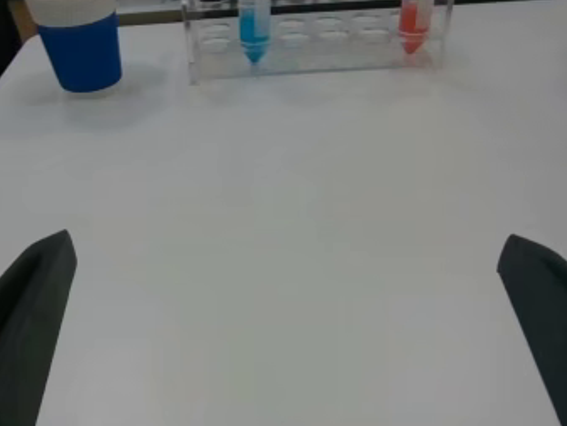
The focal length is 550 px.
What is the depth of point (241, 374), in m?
0.270
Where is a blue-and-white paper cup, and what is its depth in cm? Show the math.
Pixel: (76, 14)
Edge pixels: (39, 35), (116, 29)
Apparent span = √((116 - 39)² + (35 - 29)²) = 77 px
True span ≈ 6.5 cm
Distance from the camera = focal length · true span / apparent span = 550 · 6.5 / 77 = 46.4 cm
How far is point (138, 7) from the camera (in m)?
2.022
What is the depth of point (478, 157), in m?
0.399
